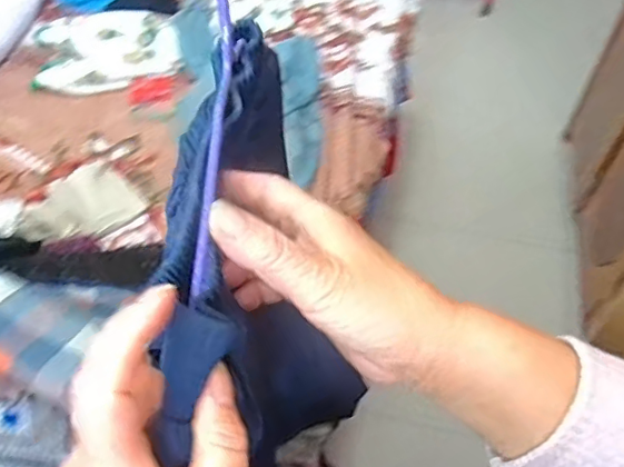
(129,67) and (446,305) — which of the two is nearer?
(446,305)

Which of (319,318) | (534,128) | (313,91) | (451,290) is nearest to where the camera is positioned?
(319,318)

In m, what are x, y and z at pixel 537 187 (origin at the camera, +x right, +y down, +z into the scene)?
(0.792, -0.162, 2.340)

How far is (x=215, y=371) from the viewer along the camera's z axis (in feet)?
0.776

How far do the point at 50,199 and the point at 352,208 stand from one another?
54.7 cm

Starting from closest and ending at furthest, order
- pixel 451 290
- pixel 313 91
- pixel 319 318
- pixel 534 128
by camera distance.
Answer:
pixel 319 318
pixel 313 91
pixel 451 290
pixel 534 128

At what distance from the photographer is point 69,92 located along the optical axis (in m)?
1.270

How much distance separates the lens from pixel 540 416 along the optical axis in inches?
11.57

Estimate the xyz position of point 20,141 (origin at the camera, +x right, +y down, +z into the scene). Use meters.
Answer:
(-0.585, -0.184, 1.182)

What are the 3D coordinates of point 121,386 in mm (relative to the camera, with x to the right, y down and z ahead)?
(-61, 49, 189)

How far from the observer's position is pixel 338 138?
48.19 inches

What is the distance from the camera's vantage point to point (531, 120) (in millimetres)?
2423

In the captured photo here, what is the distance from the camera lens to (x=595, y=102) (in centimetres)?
183.6

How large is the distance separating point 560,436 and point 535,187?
7.134ft

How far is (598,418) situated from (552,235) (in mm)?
2096

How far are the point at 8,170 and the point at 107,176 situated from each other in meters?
0.196

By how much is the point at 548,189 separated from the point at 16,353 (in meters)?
2.124

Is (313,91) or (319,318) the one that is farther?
(313,91)

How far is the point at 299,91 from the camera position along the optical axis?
126.1 cm

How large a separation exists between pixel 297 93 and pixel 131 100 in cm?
34.7

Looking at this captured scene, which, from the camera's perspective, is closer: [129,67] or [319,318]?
[319,318]

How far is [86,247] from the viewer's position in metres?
1.011

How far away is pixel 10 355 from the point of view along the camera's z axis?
0.519 metres
